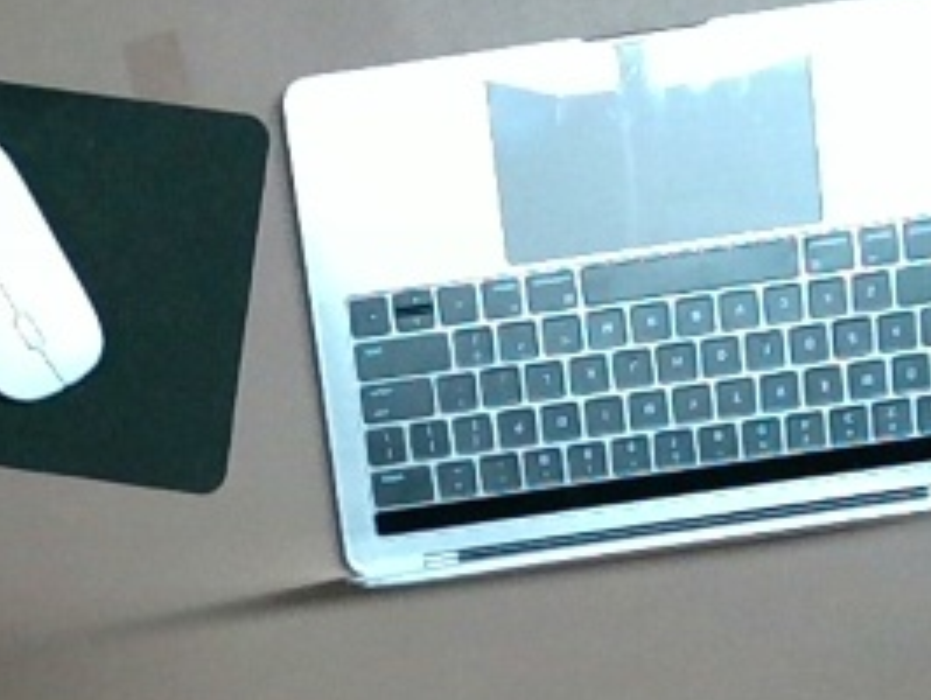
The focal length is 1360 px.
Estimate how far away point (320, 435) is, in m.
0.589
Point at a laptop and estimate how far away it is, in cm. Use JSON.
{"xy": [673, 288], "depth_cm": 57.1}
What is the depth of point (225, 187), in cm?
57.4
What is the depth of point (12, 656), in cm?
60.6
